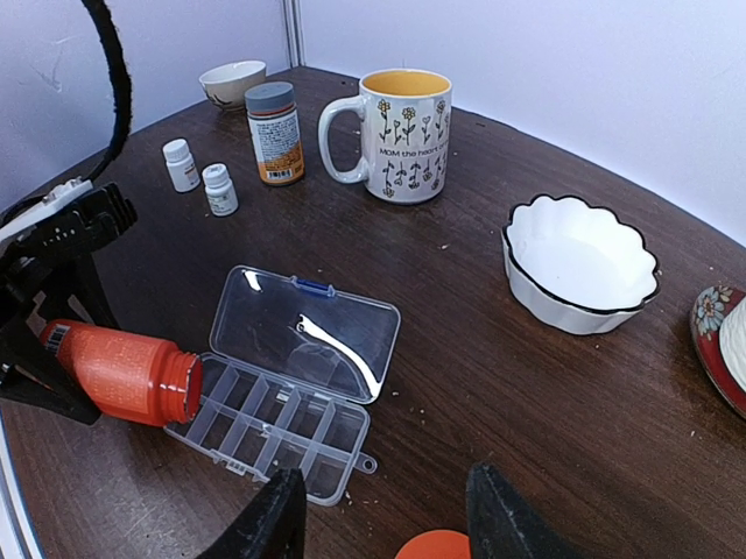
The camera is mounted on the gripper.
Say right or left: where is the red saucer located at [716, 302] relative to the gripper jaws in the photo?
right

With the white scalloped bowl located at [581, 268] as the goal, is the required motion of the red saucer located at [716, 302] to the left or to the right in the image?
left

In the photo, is the white scalloped bowl located at [581, 268] further right or further left than the flowered mug?
right

